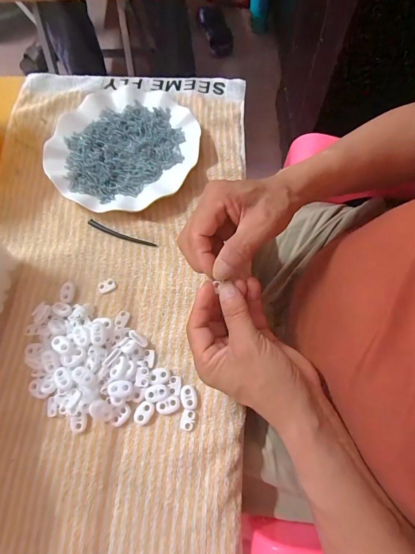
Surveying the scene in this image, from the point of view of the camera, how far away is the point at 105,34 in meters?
1.236

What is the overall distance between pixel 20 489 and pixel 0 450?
1.57 inches

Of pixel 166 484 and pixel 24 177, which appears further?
pixel 24 177

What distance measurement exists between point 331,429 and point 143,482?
0.173 meters

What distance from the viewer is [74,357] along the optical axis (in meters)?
0.313

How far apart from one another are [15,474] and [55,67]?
3.764 ft

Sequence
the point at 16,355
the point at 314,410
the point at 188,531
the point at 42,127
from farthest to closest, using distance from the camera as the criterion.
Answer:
the point at 42,127, the point at 16,355, the point at 188,531, the point at 314,410

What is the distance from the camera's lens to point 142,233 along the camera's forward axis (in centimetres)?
37.3

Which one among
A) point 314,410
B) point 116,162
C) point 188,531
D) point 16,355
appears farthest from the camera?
point 116,162

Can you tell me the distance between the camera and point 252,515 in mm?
322

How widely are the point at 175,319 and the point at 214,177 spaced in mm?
181

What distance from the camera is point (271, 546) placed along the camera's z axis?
273mm

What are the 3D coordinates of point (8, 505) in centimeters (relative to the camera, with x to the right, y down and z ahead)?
(-18.1, 20.7, 29.3)

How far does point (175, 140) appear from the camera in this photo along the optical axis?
1.324ft

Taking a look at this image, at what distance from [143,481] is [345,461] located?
176 mm

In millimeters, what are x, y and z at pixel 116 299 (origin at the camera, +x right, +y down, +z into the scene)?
(-99, 25, 352)

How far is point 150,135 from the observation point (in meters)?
0.410

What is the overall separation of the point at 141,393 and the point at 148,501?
91mm

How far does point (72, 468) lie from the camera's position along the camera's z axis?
0.984 ft

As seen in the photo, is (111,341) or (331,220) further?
(331,220)

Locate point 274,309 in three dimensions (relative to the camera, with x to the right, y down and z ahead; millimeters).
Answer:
(83, 40, 397)

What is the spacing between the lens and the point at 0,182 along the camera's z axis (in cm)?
41.6

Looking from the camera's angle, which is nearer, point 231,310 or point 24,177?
point 231,310
